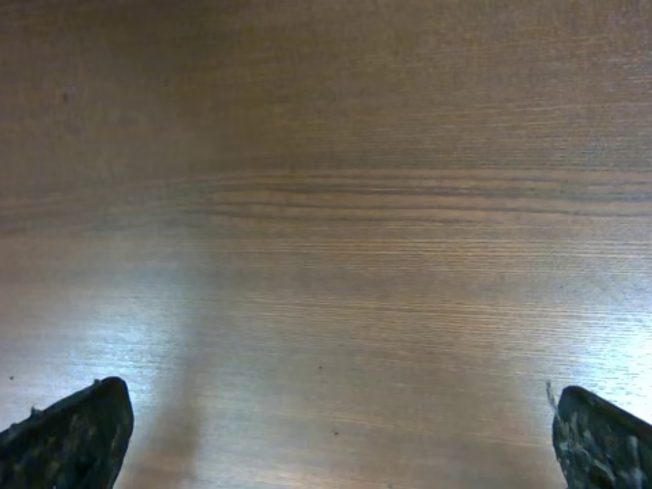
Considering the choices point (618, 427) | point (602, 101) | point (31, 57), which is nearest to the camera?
point (618, 427)

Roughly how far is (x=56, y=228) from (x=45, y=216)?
0.58 inches

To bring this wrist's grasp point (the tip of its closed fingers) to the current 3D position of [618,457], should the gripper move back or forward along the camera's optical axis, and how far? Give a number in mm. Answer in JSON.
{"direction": "back", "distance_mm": 23}

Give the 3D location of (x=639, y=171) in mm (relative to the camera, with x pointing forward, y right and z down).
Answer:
(261, 193, -45)

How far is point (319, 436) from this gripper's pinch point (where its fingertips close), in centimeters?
31.4

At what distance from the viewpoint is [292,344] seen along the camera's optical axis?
364 millimetres

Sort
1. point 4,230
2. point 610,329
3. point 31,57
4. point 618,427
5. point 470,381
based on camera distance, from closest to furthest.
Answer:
point 618,427
point 610,329
point 470,381
point 31,57
point 4,230

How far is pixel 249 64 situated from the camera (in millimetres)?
315

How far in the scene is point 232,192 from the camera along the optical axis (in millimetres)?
344

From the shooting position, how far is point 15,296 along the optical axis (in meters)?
0.439

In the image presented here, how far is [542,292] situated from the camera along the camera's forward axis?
0.296 m

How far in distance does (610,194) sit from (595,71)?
0.250 ft

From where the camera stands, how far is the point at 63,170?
15.15 inches

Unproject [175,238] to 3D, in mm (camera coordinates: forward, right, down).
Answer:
(369, -123, -5)

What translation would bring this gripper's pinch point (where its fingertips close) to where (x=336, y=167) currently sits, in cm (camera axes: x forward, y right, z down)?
(22.1, 0.3, -8.9)

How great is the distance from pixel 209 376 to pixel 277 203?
0.175 metres

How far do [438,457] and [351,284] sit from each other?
0.160 m

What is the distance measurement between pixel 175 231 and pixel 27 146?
6.09 inches

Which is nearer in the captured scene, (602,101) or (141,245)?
(602,101)

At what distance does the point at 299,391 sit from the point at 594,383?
225 mm

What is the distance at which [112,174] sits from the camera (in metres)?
0.372

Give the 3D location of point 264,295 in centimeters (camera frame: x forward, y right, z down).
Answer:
(36.0, -4.9, 4.1)

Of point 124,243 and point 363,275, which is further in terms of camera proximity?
point 124,243

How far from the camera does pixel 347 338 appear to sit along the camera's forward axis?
34.8 cm

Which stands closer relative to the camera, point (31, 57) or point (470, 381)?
point (470, 381)

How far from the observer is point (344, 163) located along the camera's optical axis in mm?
313

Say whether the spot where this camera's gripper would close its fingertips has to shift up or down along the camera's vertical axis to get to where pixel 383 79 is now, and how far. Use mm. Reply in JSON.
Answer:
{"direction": "up", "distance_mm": 144}
